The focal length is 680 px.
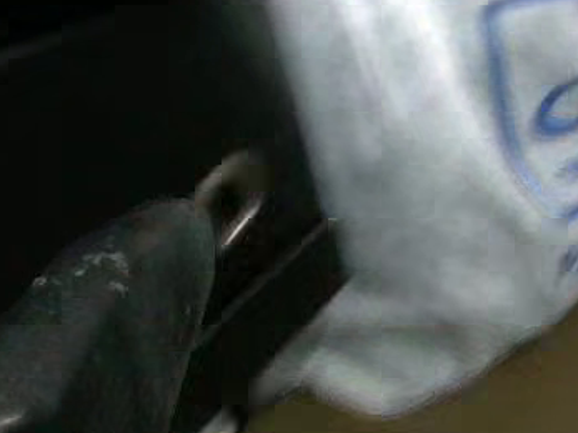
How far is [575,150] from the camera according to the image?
11.57 inches

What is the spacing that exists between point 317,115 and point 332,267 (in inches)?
2.49

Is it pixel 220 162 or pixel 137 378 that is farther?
pixel 220 162

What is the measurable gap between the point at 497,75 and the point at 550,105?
0.031 metres

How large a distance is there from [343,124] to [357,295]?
0.235 feet

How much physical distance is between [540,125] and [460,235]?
65mm

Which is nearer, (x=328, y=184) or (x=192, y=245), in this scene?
(x=192, y=245)

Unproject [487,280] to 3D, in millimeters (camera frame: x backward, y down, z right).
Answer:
(-275, 27, 82)

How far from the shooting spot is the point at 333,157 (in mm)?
270

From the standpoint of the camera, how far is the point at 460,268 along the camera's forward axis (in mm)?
272

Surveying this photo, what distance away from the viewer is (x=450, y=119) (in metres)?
0.266

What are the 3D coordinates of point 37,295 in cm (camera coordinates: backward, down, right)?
(-7.1, 0.8, -2.5)

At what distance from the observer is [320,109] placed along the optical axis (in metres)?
0.273

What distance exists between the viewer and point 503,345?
0.968 ft

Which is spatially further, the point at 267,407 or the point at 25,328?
the point at 267,407

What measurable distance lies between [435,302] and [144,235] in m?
0.212

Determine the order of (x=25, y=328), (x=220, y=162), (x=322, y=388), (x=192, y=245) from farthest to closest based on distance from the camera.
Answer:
(x=322, y=388) → (x=220, y=162) → (x=192, y=245) → (x=25, y=328)

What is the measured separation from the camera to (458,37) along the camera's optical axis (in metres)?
0.275

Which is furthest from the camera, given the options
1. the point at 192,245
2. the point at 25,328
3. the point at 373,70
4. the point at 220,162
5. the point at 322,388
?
the point at 322,388

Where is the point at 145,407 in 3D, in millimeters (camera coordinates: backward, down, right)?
(-80, 21, -16)

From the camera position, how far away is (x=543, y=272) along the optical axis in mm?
284

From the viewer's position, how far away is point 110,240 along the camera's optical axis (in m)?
0.080

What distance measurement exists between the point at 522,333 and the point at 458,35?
0.135 m
